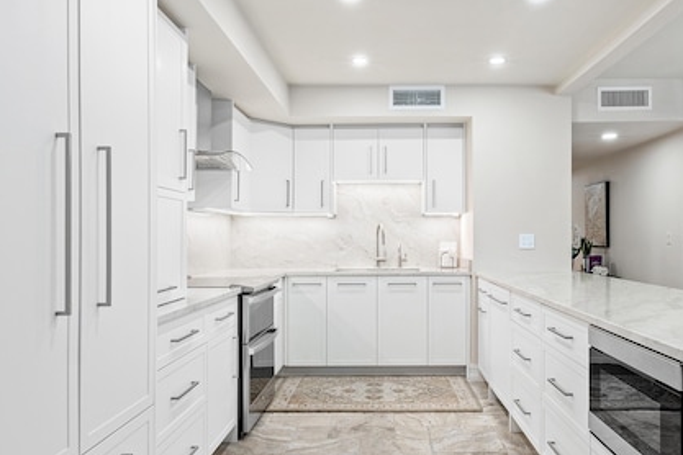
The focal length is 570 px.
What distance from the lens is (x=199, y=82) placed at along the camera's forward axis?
397 cm

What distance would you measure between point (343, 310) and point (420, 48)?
219cm

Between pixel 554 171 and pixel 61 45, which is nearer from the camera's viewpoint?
pixel 61 45

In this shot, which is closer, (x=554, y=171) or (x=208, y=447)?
(x=208, y=447)

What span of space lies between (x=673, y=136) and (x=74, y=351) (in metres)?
5.50

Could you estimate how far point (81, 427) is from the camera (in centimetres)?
150

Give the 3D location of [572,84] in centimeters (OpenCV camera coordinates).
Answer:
(185, -114, 447)

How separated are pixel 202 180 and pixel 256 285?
111 centimetres

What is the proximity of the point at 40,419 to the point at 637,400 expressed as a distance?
1574mm

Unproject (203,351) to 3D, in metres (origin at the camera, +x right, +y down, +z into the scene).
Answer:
(-0.64, 0.59, 2.70)

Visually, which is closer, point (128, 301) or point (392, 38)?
point (128, 301)

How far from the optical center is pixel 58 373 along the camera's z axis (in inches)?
55.5

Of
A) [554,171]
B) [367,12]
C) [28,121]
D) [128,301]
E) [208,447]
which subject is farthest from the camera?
[554,171]

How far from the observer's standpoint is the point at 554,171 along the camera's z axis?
4.81m

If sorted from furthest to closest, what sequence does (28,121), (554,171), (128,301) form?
(554,171), (128,301), (28,121)

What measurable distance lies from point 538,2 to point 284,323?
3097mm

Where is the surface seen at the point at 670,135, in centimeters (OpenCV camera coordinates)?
(317, -89, 530)

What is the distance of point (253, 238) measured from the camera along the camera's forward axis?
5511 mm

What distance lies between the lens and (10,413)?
4.05 ft

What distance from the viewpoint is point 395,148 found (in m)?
5.16

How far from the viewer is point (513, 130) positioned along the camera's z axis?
4.82 metres

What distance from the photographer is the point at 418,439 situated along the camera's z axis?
3.24 metres

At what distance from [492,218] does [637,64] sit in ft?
5.35
